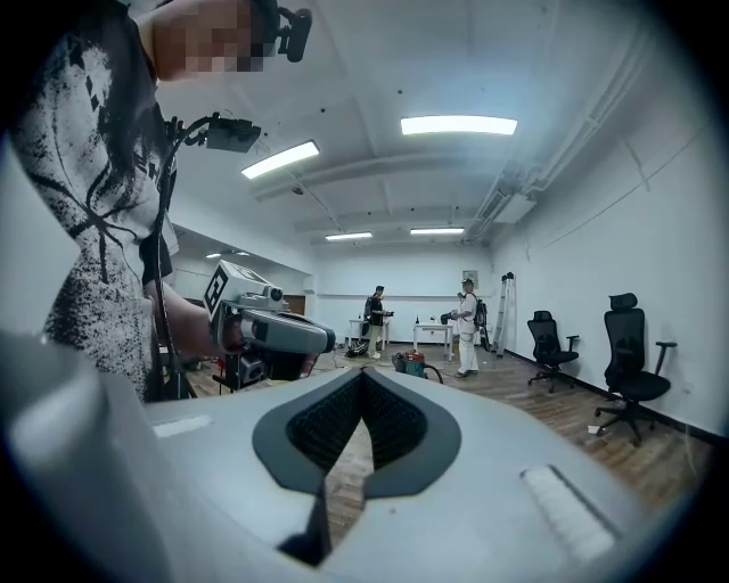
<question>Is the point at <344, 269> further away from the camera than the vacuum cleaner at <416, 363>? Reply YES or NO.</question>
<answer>YES.</answer>
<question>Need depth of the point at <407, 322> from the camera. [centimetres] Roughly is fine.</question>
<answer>500 centimetres.</answer>
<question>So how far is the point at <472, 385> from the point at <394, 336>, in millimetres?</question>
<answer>3100 millimetres.</answer>
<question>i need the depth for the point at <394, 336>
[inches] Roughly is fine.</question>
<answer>199 inches.</answer>
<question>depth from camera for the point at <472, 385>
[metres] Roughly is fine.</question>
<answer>2.03 metres.</answer>
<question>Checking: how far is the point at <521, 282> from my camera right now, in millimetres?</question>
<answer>3001 millimetres.</answer>
